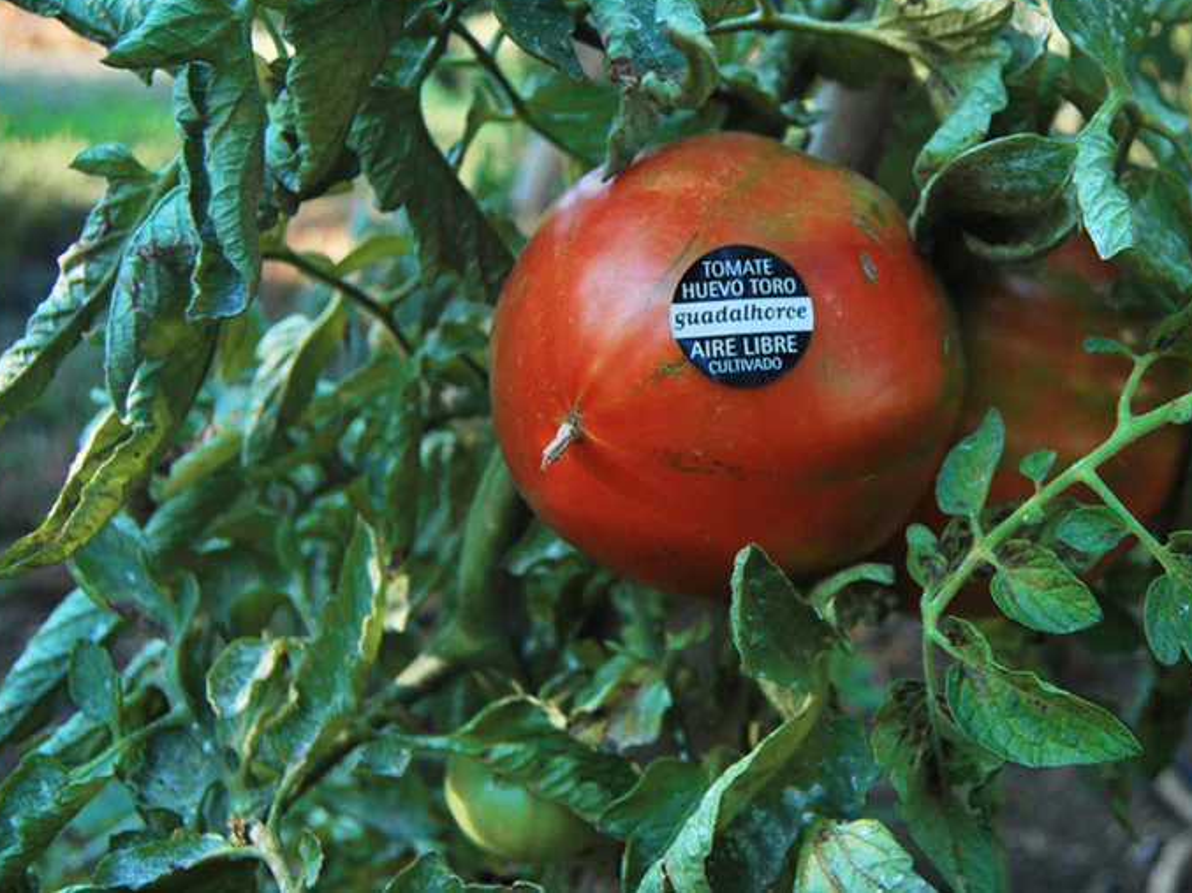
[request] More than 1.5 cm wide: is that true of the round sticker label located at (743, 316)? Answer in JSON.
[reply] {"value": true}
[request] What width must the gripper clear to close on the red tomato located at (724, 365)? [cm] No need to be exact. Answer in JSON.
[reply] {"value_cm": 12}
[request] camera to the round sticker label located at (743, 316) distance pls
[cm] No need to be exact. Answer in JSON.
[reply] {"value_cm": 52}
